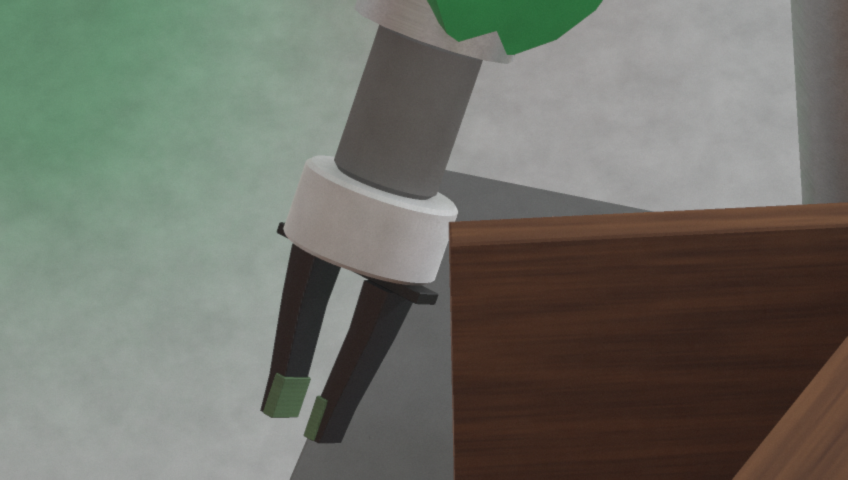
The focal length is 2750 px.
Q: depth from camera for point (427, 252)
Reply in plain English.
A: It's roughly 1.32 meters from the lens.
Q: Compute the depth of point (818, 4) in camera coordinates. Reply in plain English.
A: That's 1.32 meters.
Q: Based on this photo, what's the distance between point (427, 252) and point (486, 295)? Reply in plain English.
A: Close to 0.19 meters.
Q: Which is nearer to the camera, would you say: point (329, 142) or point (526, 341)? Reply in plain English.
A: point (526, 341)
